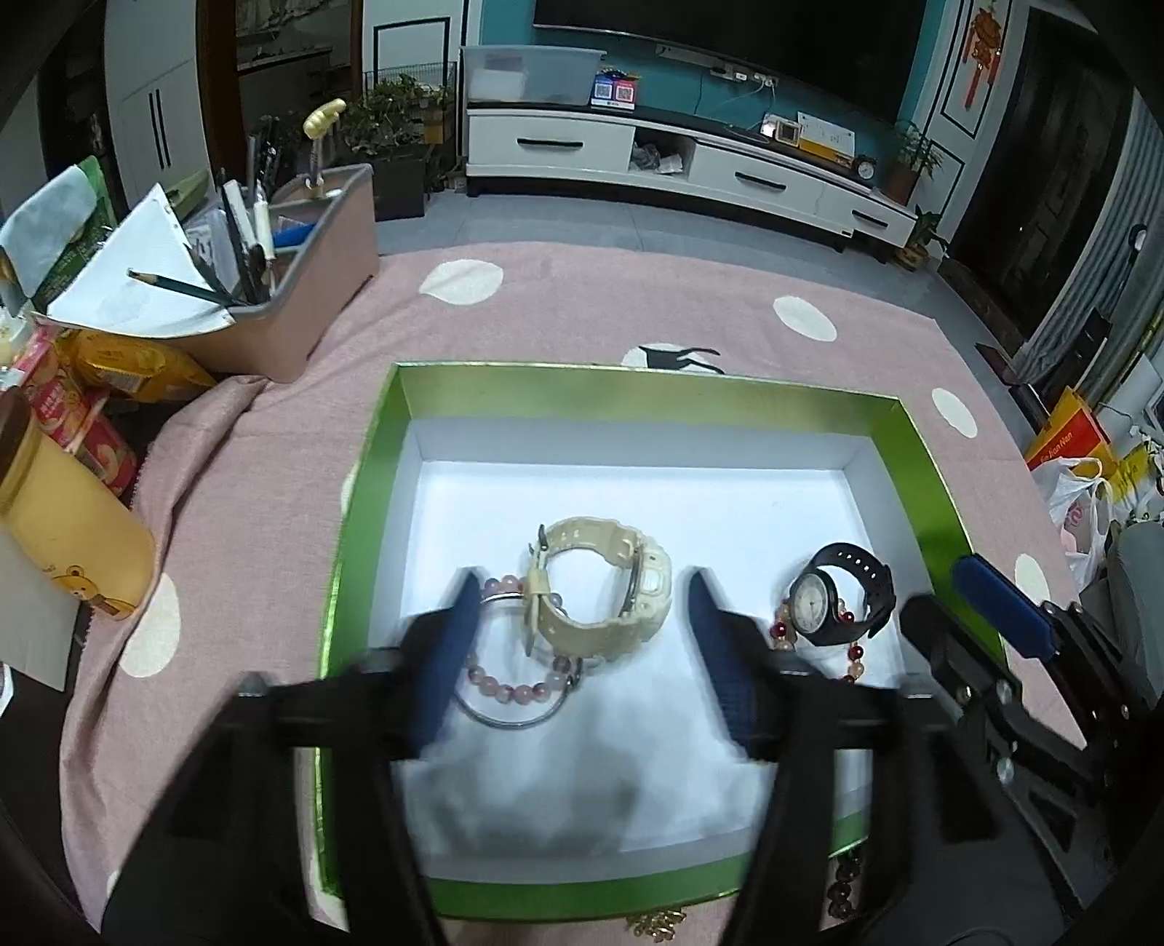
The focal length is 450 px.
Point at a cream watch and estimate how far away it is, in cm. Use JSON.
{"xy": [624, 546], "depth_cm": 20.7}
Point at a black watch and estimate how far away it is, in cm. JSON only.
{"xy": [814, 612], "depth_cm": 18.9}
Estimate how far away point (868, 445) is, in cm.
24.2
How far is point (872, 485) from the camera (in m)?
0.238
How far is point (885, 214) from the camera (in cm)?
147.8
